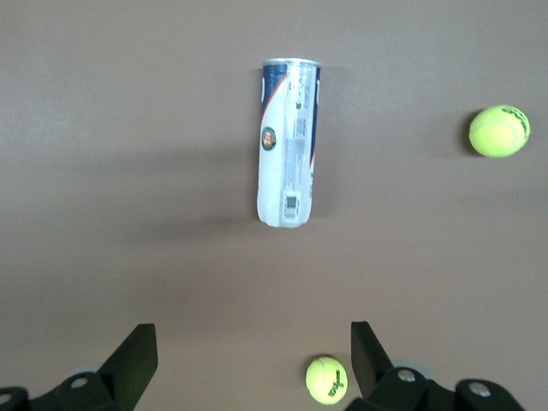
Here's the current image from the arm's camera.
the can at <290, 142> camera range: 16 inches.
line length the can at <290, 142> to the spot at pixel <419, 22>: 9 inches.
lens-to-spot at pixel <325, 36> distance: 17 inches.
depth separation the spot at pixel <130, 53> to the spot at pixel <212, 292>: 4 inches.
